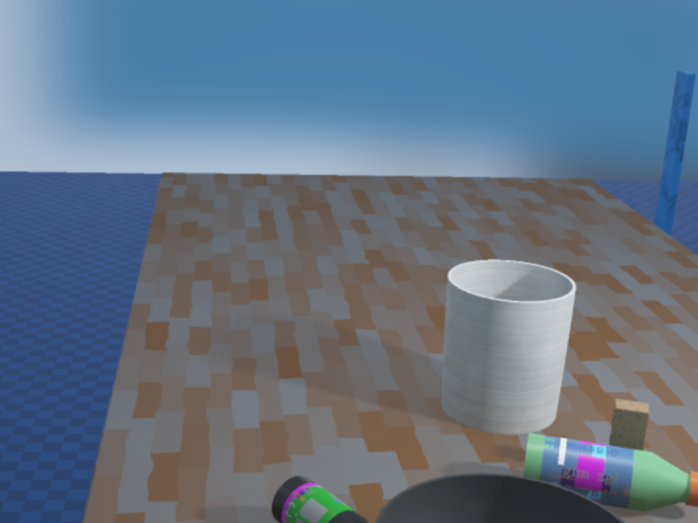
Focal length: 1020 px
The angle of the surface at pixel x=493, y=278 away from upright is 1°.
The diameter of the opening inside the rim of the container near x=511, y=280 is 12.6 cm.
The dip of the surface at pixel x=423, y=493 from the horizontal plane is 84°.
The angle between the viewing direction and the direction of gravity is 72°.
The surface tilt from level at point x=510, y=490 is 81°.
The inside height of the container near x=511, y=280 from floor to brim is 14.1 cm.
